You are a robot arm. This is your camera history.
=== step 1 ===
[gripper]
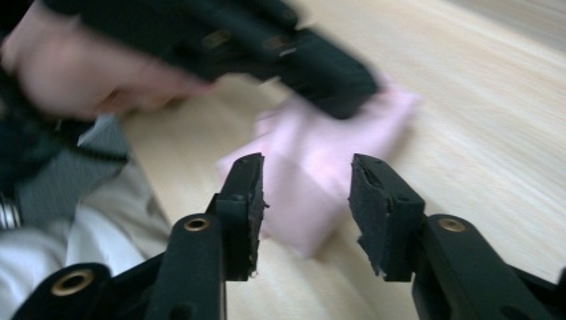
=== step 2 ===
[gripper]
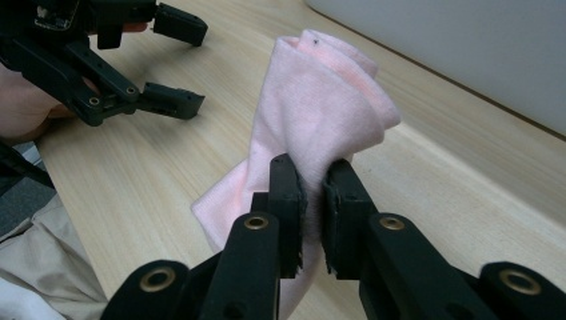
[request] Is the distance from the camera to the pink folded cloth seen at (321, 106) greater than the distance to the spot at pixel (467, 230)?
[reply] no
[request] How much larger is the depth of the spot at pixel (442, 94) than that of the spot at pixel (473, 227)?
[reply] approx. 4 centimeters
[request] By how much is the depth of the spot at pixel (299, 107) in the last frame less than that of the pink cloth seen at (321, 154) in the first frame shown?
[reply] 4 centimeters
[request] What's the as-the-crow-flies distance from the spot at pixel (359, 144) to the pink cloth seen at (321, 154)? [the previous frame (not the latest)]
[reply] approx. 2 centimeters
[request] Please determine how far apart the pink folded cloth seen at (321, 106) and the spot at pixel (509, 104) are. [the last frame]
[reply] approx. 14 centimeters
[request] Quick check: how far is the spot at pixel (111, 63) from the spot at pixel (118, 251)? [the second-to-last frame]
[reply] approx. 17 centimeters
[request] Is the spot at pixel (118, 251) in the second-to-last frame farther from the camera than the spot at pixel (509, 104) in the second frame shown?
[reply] yes
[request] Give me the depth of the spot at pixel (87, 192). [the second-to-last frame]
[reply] approx. 28 centimeters
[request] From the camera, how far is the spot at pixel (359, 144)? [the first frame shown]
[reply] approx. 12 centimeters
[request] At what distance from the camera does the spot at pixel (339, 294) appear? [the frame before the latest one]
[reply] approx. 12 centimeters
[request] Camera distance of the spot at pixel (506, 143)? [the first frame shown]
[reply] approx. 13 centimeters
